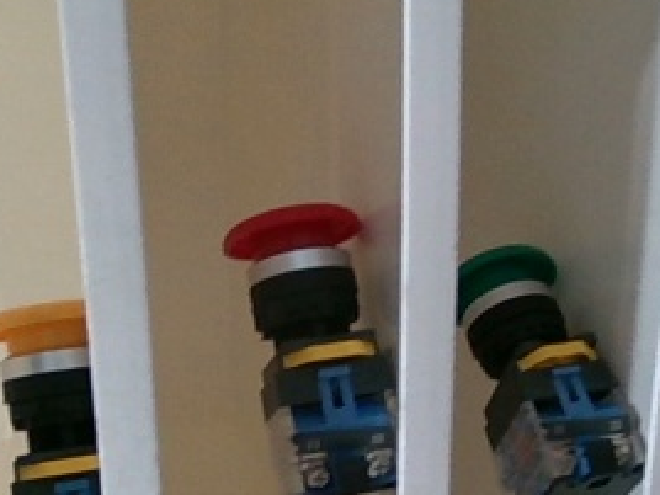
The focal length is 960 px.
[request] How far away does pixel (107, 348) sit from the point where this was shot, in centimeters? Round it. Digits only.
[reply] 19
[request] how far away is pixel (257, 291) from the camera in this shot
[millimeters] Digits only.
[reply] 256
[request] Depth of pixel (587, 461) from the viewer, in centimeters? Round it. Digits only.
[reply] 24
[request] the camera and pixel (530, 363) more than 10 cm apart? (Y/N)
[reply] Y
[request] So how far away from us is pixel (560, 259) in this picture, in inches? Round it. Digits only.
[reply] 11
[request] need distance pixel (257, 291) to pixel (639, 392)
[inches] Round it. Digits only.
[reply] 4
